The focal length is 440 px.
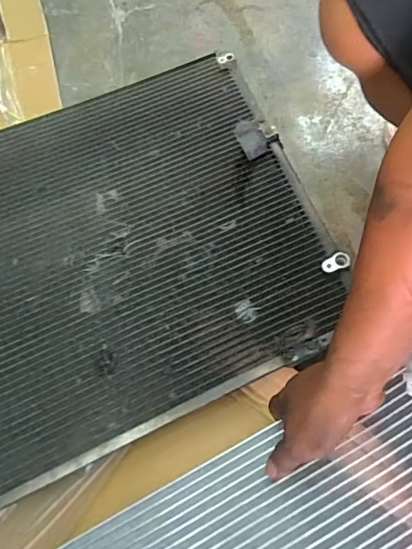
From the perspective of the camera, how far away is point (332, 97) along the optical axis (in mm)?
712

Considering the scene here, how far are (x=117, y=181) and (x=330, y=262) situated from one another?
0.357 m

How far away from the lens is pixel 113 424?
0.602 m

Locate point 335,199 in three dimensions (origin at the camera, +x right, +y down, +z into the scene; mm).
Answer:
(214, -125, 690)

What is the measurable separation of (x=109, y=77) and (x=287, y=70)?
323 millimetres

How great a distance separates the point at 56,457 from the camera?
1.982 ft

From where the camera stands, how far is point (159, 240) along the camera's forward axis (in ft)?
2.198

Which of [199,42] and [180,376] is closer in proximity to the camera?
[180,376]

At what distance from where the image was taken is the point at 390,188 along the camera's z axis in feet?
0.988

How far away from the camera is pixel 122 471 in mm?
651

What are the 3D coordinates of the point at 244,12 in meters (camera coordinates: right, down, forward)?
(0.070, -0.498, 0.761)

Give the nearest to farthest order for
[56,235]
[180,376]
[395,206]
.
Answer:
[395,206] < [180,376] < [56,235]

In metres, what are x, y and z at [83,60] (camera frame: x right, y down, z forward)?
(-0.219, -0.396, 0.798)

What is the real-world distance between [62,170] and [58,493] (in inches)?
17.51

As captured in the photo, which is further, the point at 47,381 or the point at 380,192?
the point at 47,381

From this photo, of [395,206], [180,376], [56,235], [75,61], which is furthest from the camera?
[75,61]

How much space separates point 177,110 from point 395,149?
1.671 ft

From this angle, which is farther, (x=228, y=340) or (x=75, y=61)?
(x=75, y=61)

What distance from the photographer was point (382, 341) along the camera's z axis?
354mm

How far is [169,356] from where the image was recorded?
0.613 metres

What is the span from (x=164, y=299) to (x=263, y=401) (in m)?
0.196

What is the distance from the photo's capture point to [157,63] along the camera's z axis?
77.8 cm

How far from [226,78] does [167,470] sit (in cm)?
59.3
